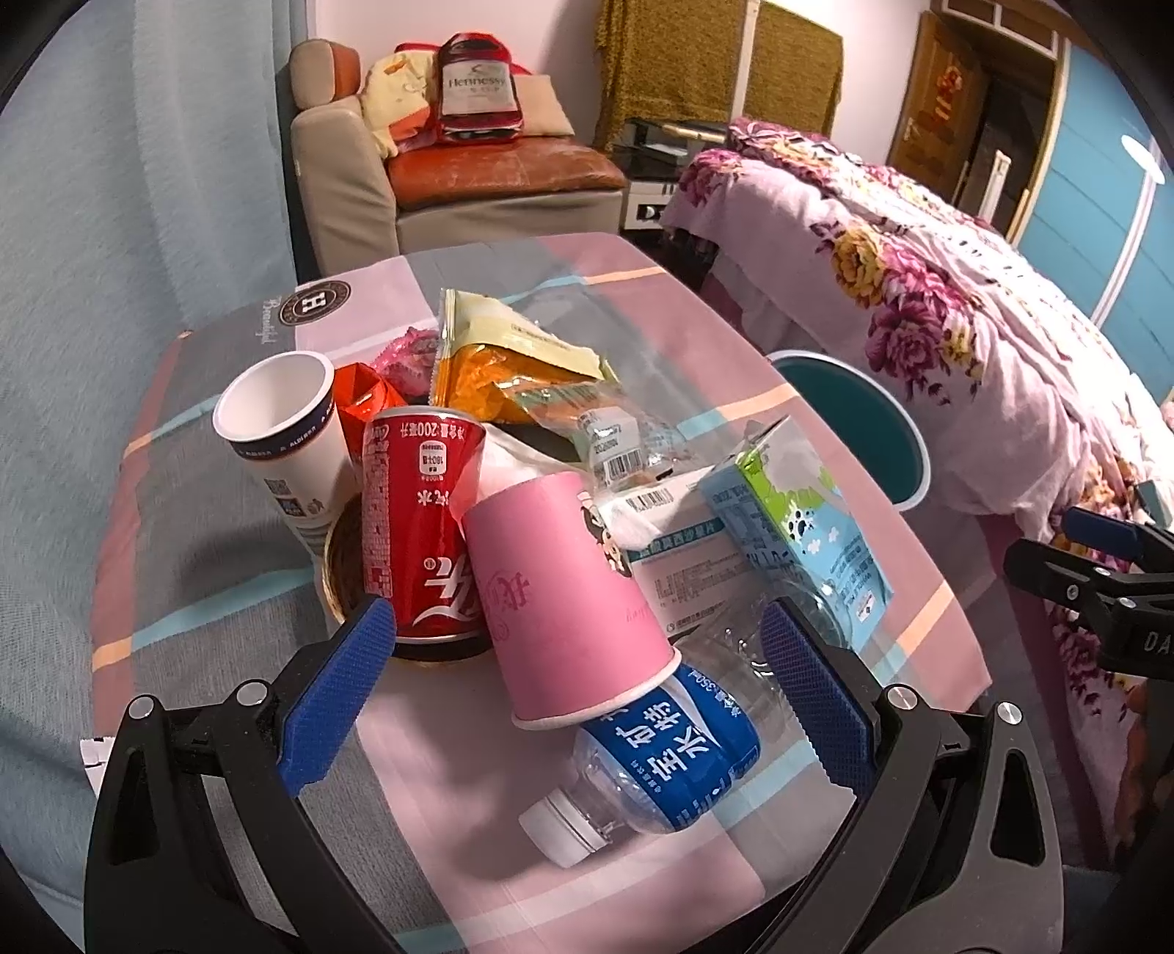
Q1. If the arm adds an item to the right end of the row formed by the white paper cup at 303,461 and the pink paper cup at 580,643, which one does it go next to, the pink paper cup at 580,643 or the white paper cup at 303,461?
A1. the pink paper cup

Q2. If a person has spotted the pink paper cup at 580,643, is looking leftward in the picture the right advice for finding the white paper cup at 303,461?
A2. yes

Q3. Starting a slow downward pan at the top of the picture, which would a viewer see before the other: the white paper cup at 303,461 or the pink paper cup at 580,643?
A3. the white paper cup

